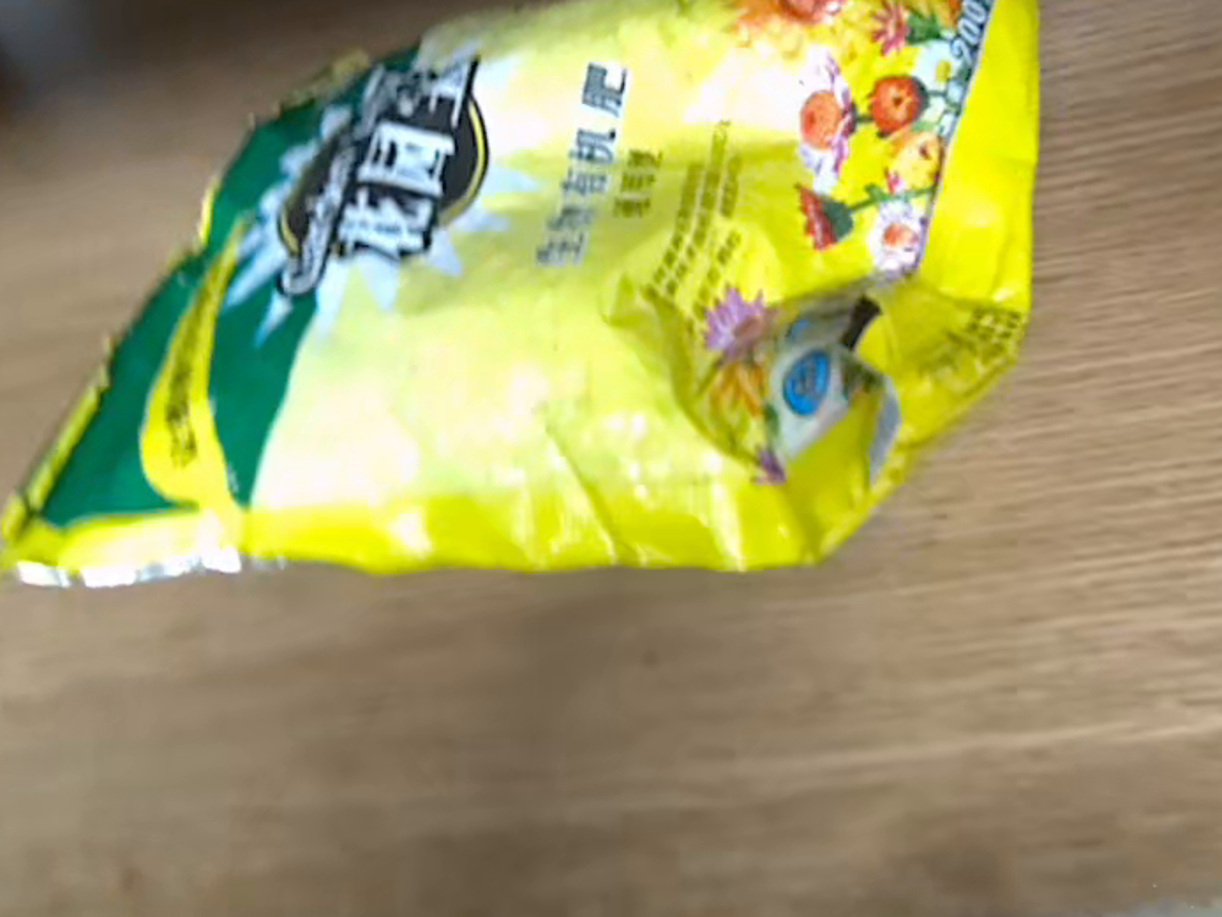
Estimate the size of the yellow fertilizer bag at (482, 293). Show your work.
Physical size ~ 14.1 cm
Opposite edges: (122, 332), (1030, 236)
Size in pixels = sqrt((1030 - 122)**2 + (332 - 236)**2) = 913 px
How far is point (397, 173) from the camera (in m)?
0.181
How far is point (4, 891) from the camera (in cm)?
15.1
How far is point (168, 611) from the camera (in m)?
0.174
